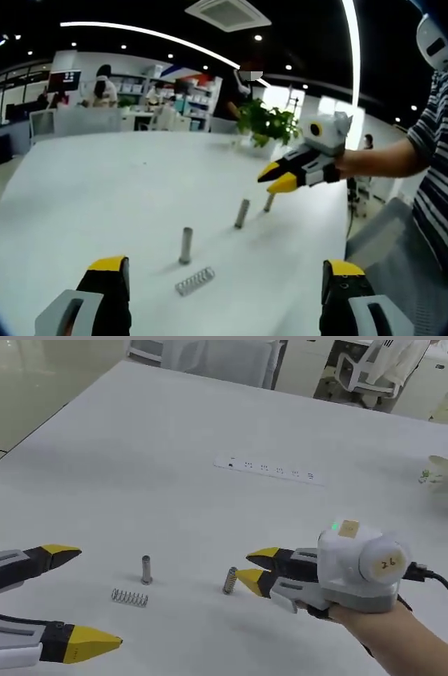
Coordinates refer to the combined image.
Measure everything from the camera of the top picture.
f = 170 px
Quick one: depth of the bare pin at (186, 245)?
The camera is 18.8 cm from the bare pin at (186, 245).

How much farther from the camera is the surface at (350, 79) than the surface at (214, 243)?
Looks like 274.2 cm.

what is distance of the loose spring at (194, 280) to the camera
Roughly 17.2 cm.

How far does the camera sit from the surface at (250, 133)?
Close to 91.1 cm.

What distance separates the surface at (219, 184) from the camera?
Depth: 47.5 cm.

Work out how far the loose spring at (194, 280) is from the surface at (250, 133).
82.9 cm

